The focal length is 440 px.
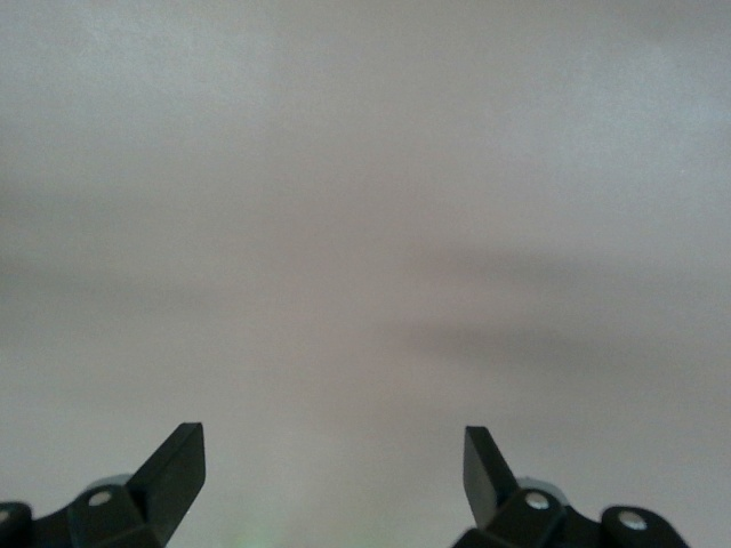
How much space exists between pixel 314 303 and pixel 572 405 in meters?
0.338

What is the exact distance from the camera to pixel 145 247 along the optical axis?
18.86 inches

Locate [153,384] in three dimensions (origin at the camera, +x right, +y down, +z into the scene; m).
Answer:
(-0.258, 0.130, 0.528)

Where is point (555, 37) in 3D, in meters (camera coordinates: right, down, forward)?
(0.180, -0.229, 0.420)

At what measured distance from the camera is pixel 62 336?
509 millimetres

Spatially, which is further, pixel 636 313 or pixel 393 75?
pixel 636 313

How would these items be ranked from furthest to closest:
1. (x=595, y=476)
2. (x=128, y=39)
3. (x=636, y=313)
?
(x=595, y=476)
(x=636, y=313)
(x=128, y=39)

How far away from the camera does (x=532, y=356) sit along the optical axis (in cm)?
51.8

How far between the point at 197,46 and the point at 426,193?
26.6 centimetres

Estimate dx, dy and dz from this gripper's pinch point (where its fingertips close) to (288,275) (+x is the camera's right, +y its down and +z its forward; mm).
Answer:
(-77, -60, 325)

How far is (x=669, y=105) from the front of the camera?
0.438 meters

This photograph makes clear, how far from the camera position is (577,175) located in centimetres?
45.8

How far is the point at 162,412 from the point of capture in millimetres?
539

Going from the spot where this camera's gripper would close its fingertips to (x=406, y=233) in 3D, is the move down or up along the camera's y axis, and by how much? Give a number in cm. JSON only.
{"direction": "up", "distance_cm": 10.5}

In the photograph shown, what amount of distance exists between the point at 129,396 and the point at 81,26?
15.80 inches

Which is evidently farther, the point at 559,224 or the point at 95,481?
the point at 95,481

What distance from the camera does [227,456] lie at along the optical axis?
55.7 cm

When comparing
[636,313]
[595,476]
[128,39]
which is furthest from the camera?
[595,476]

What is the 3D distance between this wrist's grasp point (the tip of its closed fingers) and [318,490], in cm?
46.8

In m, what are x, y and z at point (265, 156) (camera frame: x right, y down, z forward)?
(-0.105, -0.122, 0.452)

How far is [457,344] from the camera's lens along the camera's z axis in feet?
1.682

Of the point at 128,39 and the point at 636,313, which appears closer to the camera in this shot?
the point at 128,39

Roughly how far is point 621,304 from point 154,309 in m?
0.531

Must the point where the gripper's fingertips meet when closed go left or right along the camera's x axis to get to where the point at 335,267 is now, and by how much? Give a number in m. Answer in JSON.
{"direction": "left", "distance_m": 0.026}

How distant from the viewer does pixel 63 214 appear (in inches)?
18.42

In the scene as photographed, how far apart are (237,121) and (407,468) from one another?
1.500 ft

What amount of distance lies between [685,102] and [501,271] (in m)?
0.244
